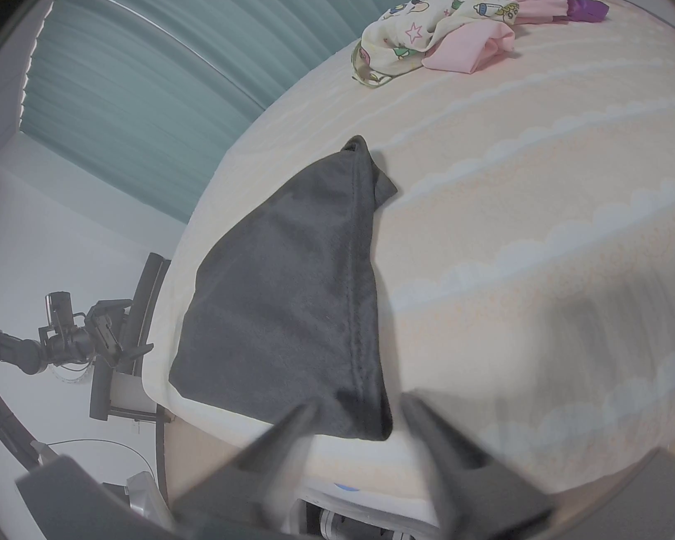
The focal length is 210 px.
### Point (x=446, y=384): more than 4.2 centimeters from the lens or not?
(a) No
(b) Yes
b

### Which lies at a shorter distance from the camera: point (x=360, y=292) or point (x=543, y=261)?
(a) point (x=360, y=292)
(b) point (x=543, y=261)
b

### How far back from the lens is point (x=340, y=95)?
(a) 61.7 centimeters
(b) 33.7 centimeters
b

### Roughly how far is point (x=543, y=261) from point (x=454, y=110) in the actual scene?
(a) 15.6 centimeters
(b) 10.3 centimeters
a

### I need the actual distance from point (x=340, y=95) to point (x=388, y=151), not the on-screen one.
(a) 27.2 centimeters
(b) 16.7 centimeters
a

### Estimate the camera's range to point (x=454, y=110).
(a) 30.8 centimeters
(b) 21.4 centimeters
(c) 14.8 centimeters
c

### Which one's nearer, point (x=388, y=151) or point (x=512, y=261)?
(a) point (x=512, y=261)
(b) point (x=388, y=151)
a

